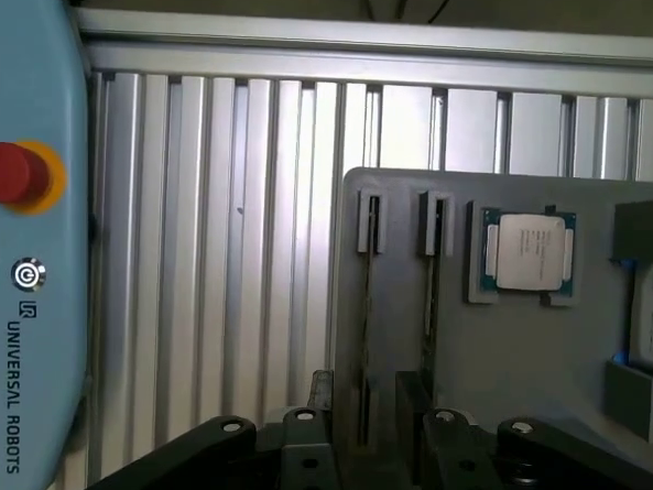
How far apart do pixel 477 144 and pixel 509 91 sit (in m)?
0.039

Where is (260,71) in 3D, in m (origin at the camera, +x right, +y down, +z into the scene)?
(-0.040, -0.105, 0.262)

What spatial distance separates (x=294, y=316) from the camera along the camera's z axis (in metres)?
0.264

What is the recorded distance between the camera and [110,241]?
0.262 metres

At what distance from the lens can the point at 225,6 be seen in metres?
1.096

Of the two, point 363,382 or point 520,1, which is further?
point 520,1

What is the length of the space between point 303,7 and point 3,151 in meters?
1.053

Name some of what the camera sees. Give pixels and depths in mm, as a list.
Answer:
- square silver processor (529, 251): 240 mm
- ribbed aluminium table (224, 259): 262 mm
- grey holder tray (510, 347): 253 mm
- blue teach pendant (25, 314): 221 mm
- red stop button (12, 173): 202 mm

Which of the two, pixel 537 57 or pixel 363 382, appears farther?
pixel 537 57

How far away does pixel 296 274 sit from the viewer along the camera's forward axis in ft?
0.867

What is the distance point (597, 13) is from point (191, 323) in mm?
1289

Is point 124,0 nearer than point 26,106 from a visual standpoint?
No

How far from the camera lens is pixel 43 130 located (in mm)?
219

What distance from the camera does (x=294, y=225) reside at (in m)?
0.264

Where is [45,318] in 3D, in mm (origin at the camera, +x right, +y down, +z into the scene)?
(-144, 38, 221)

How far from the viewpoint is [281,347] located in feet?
0.859

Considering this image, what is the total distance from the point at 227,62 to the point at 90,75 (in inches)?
3.25

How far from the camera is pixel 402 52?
0.266m
